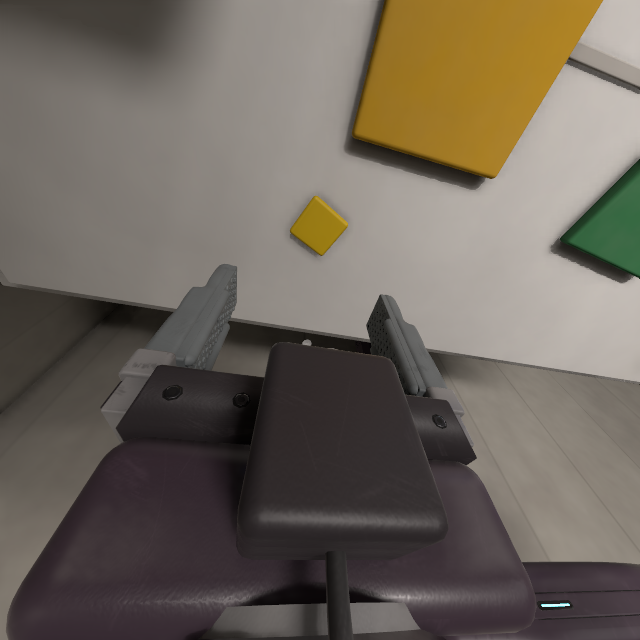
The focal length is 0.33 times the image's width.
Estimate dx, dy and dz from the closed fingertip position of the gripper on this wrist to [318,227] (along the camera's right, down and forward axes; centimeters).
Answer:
(0.6, -9.0, 10.9)

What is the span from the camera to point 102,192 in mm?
247

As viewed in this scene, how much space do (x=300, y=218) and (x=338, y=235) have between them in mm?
47

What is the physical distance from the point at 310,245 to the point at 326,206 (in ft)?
0.151

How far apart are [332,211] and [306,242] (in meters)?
0.045

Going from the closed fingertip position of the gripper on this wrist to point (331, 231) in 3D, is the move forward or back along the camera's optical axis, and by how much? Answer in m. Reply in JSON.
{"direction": "forward", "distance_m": 0.112}

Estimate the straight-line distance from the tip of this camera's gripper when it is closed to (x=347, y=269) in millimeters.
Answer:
166

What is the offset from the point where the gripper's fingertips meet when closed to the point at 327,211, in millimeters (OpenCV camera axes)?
(16, -103, 99)

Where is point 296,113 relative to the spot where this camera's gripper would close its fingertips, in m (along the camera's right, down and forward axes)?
(-0.013, -0.170, 0.053)

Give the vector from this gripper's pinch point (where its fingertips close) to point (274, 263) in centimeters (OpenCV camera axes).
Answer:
(-5.0, -5.8, 14.4)

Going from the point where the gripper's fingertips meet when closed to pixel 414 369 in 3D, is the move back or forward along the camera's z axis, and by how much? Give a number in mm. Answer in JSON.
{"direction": "back", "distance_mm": 51}

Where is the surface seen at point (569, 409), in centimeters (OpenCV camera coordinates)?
(136.9, 49.1, 129.9)

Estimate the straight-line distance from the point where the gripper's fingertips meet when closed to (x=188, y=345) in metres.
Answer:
0.084

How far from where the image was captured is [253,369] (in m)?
1.026

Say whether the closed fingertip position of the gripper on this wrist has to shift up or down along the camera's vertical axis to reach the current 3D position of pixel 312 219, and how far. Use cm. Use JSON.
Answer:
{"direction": "up", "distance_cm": 9.6}

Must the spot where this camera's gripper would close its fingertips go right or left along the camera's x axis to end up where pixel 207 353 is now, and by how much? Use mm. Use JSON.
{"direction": "left", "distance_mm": 44}

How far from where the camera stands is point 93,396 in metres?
0.797

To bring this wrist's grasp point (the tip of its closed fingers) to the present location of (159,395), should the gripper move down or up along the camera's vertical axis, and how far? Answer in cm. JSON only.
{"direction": "down", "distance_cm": 3.4}

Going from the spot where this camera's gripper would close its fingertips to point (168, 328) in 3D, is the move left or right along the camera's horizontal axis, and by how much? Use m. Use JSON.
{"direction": "left", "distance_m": 0.051}

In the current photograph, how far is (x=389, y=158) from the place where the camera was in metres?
0.234
